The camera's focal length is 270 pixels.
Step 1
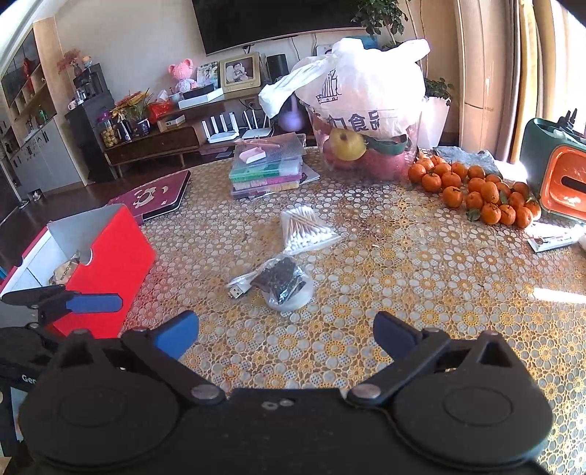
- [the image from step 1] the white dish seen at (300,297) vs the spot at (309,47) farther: The spot at (309,47)
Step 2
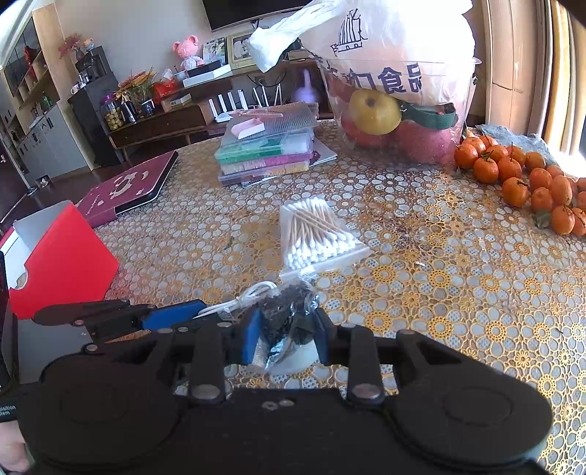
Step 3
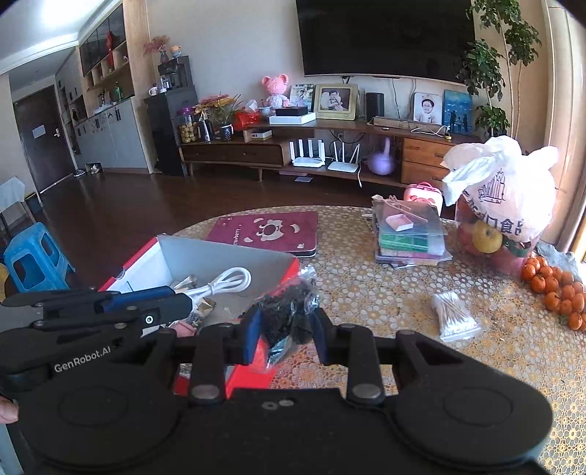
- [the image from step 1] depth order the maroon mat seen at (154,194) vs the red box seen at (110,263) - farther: The maroon mat
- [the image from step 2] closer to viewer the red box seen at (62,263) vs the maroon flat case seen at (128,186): The red box
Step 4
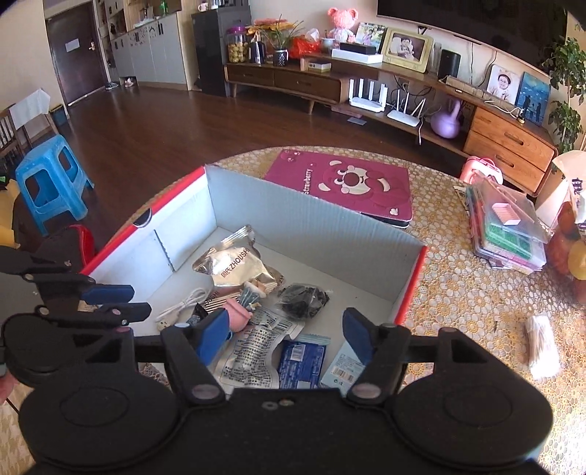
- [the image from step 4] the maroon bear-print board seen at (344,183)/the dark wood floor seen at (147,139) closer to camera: The maroon bear-print board
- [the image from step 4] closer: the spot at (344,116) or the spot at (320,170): The spot at (320,170)
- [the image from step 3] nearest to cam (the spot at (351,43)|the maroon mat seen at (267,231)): The maroon mat seen at (267,231)
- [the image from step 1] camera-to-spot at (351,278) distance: 32.0 cm
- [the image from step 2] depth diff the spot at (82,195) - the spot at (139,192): 160.0 cm
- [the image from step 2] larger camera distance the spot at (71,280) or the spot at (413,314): The spot at (71,280)
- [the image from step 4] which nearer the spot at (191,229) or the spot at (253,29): The spot at (191,229)
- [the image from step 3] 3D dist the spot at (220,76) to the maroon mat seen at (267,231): 222.1 cm
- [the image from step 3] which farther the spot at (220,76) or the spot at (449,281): The spot at (220,76)
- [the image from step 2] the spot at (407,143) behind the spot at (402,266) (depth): 8.0 cm
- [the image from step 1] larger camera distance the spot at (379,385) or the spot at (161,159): The spot at (161,159)
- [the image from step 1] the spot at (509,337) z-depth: 20.9 cm
